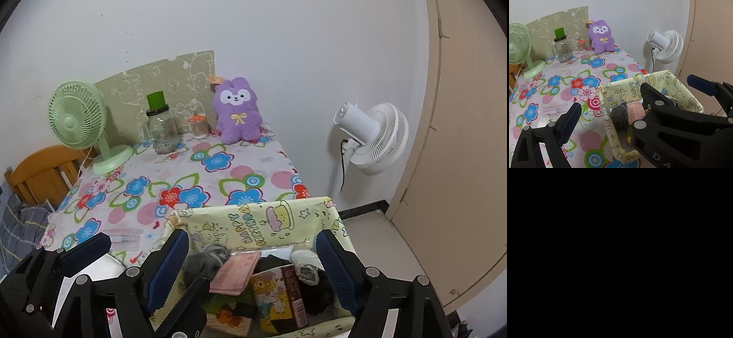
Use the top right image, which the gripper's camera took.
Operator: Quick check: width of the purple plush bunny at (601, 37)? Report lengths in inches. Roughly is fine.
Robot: 5 inches
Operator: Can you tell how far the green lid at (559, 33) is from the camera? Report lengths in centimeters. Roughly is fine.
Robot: 41 centimeters
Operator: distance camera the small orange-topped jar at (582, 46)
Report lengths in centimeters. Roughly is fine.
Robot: 55 centimeters
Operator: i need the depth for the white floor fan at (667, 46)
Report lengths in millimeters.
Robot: 653 millimeters
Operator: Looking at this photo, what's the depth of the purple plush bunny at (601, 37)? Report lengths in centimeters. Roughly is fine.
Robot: 52 centimeters
